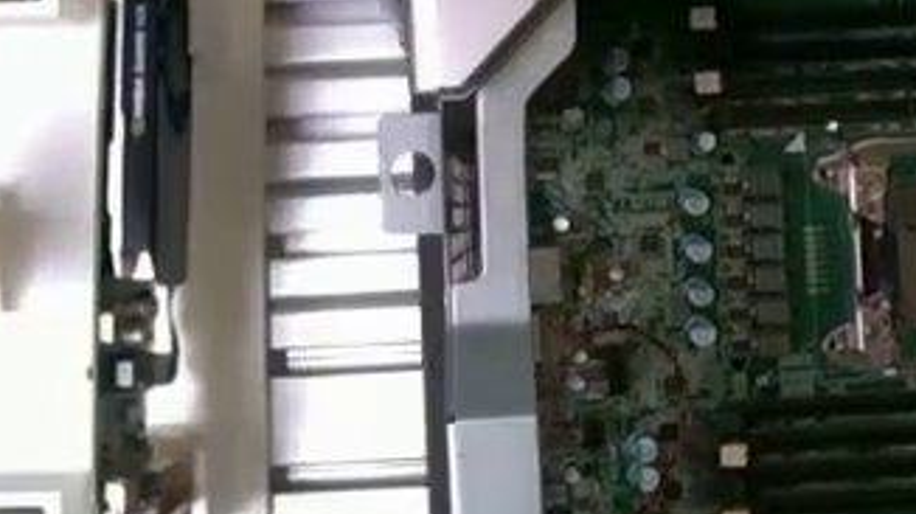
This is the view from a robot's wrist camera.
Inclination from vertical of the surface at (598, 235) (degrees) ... 89
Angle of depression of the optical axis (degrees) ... 87
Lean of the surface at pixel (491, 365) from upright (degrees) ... 46
